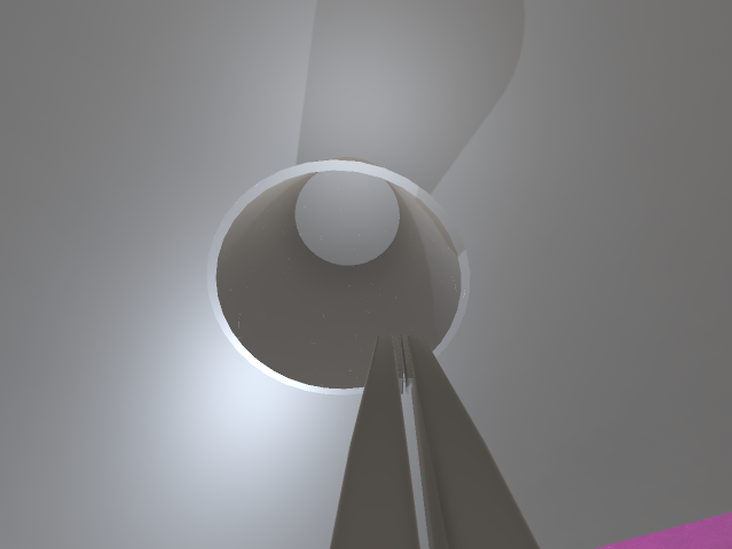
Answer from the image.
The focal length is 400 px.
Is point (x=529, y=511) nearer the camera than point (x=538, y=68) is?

no

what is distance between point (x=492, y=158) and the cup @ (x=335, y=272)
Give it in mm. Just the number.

101

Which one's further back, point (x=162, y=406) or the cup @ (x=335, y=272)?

point (x=162, y=406)

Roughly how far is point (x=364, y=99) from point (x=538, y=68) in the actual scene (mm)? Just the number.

83

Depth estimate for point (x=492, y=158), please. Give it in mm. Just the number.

205

